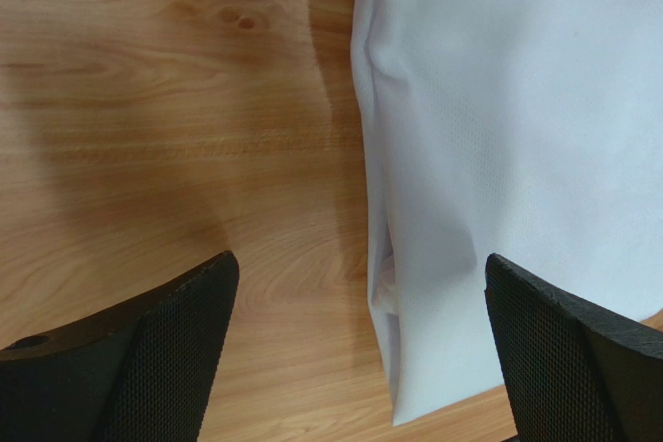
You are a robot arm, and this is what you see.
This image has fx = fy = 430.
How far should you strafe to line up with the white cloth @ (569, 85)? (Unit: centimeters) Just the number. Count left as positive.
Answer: -7.7
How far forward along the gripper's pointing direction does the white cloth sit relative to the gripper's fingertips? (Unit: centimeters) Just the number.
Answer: 5.5
